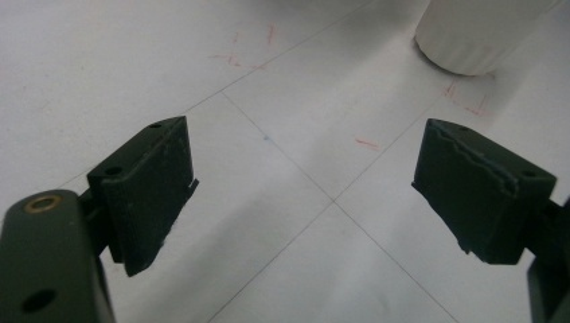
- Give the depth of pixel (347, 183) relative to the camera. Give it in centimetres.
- Approx. 15.4 centimetres
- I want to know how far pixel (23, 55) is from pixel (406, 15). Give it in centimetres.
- Approx. 26.2 centimetres
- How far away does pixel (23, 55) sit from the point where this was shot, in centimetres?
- Approx. 17.1 centimetres
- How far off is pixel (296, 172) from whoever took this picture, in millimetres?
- Approx. 154 millimetres
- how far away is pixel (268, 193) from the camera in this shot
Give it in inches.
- Approx. 5.8 inches
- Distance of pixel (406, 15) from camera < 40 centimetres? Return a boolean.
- True
